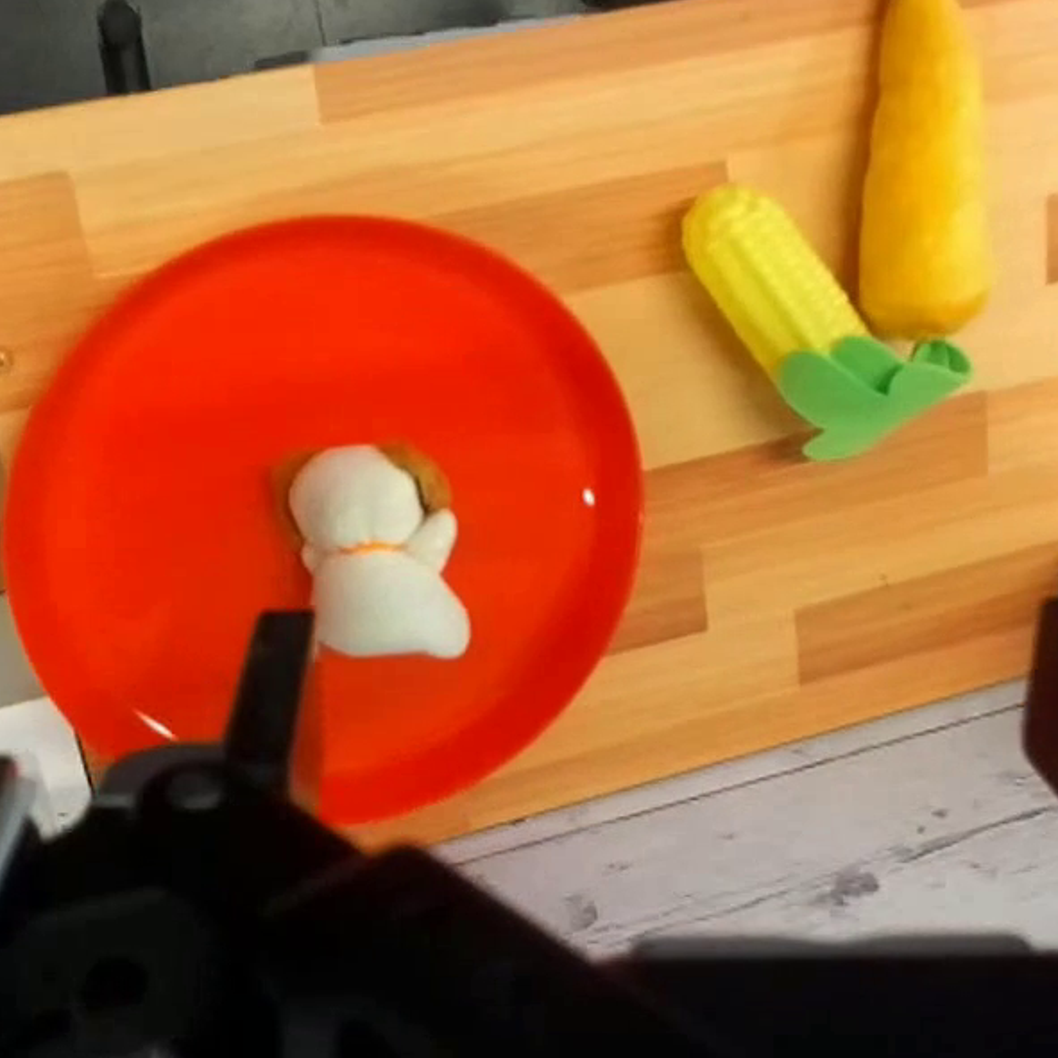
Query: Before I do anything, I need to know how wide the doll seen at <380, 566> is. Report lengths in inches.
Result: My estimate is 1.6 inches.
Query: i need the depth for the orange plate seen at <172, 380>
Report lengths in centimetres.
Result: 37.1 centimetres or so.
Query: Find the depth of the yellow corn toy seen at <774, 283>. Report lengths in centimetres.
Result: That's 36.9 centimetres.
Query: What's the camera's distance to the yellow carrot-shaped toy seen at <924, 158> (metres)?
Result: It's 0.372 metres away.
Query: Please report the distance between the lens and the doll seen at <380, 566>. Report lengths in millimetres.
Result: Maybe 354 millimetres.
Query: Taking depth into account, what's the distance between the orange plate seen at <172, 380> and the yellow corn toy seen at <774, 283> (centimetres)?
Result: 17.2 centimetres or so.
